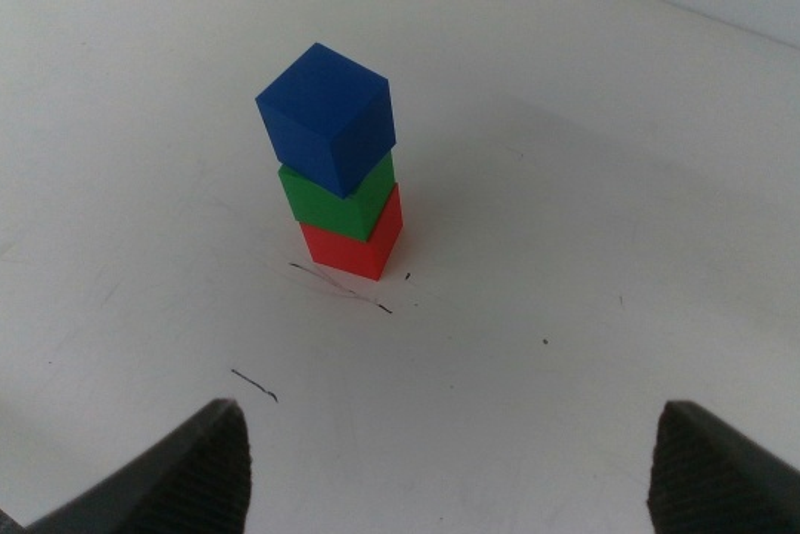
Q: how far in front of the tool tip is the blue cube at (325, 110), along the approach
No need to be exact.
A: 25 centimeters in the pointing direction.
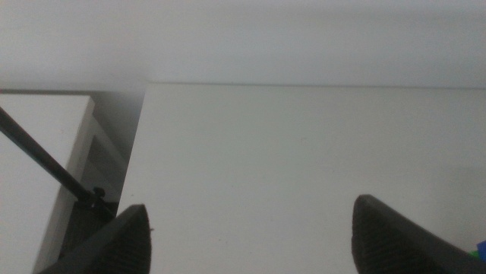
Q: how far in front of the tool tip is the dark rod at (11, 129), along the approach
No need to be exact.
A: 28 centimeters in the pointing direction.
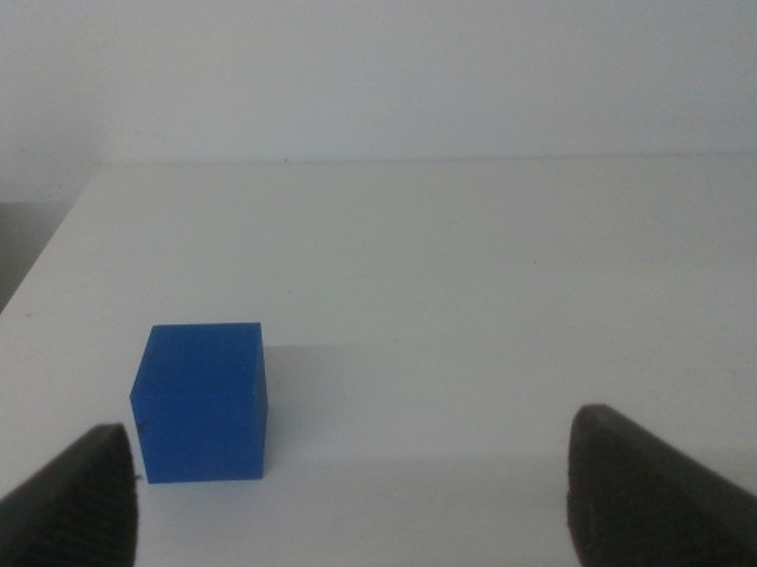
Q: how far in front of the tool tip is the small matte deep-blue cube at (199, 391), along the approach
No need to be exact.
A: 16 centimeters in the pointing direction.
